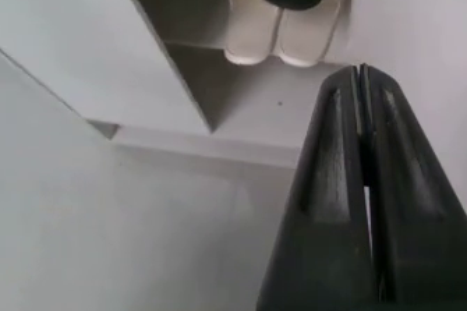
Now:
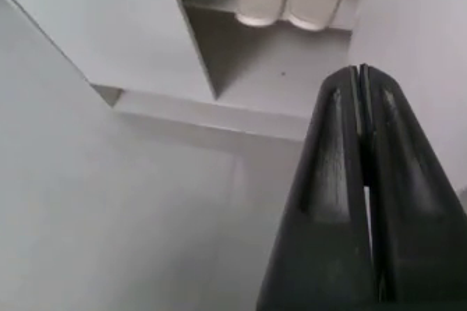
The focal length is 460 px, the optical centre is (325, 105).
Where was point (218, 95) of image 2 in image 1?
[213, 129]
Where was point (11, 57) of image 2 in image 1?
[9, 92]
